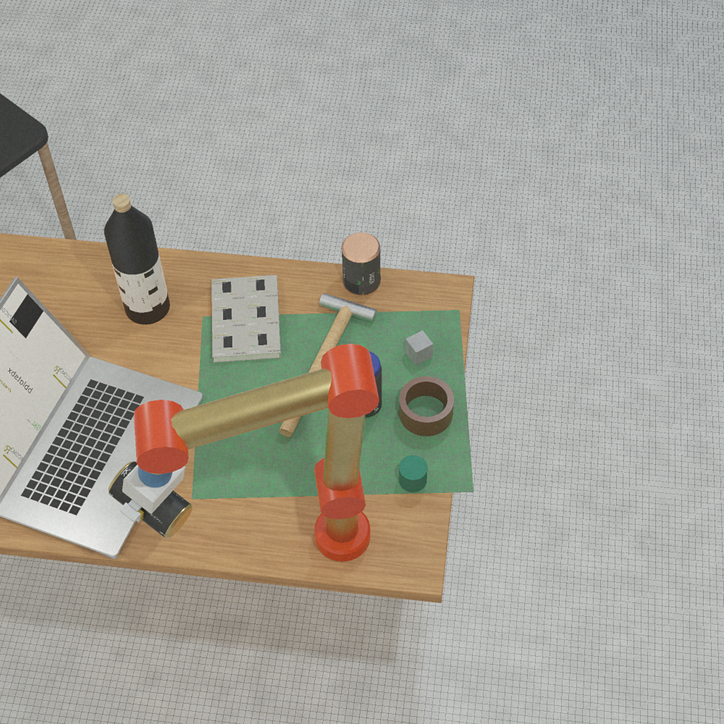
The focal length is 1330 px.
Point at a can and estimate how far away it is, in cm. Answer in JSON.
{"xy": [361, 263], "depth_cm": 251.3}
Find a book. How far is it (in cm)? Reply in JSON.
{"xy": [245, 318], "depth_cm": 254.9}
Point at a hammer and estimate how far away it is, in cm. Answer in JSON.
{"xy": [333, 337], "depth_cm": 251.3}
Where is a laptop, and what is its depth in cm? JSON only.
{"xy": [66, 427], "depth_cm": 242.2}
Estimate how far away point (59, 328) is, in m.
2.454
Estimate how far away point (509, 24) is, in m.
4.027
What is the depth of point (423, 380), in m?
2.426
